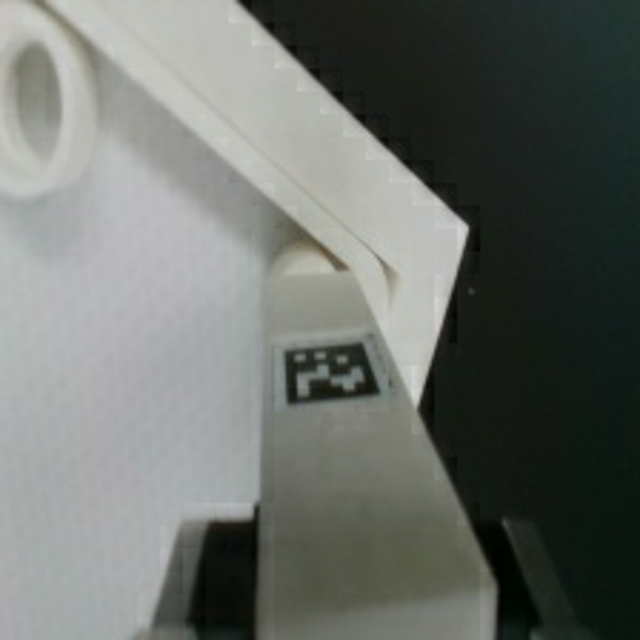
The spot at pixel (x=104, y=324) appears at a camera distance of one hundred seventy-eight millimetres.
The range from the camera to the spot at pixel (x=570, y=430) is two hundred nineteen millimetres.
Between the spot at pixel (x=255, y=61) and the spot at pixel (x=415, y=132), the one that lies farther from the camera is the spot at pixel (x=415, y=132).
